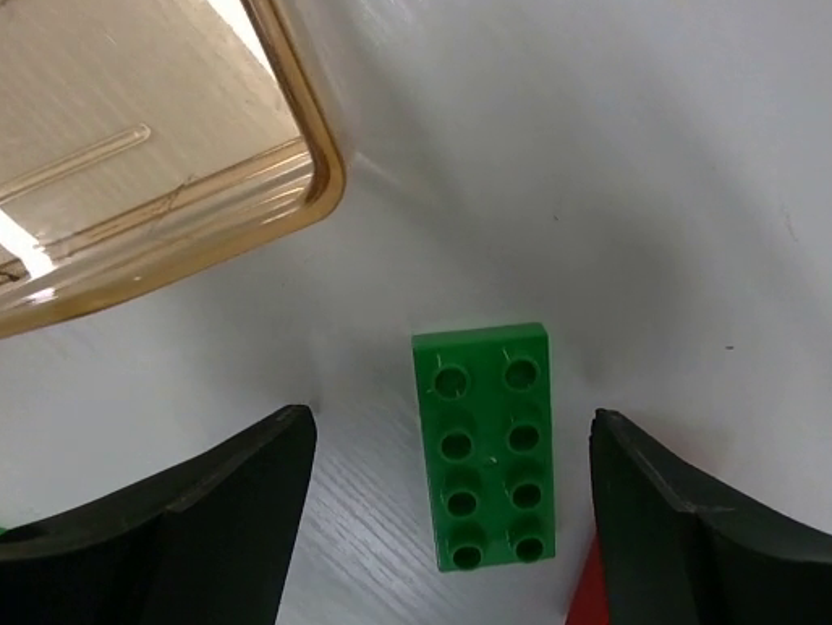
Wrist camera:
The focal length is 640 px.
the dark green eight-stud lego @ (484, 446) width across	3 cm.
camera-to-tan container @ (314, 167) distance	14 cm.
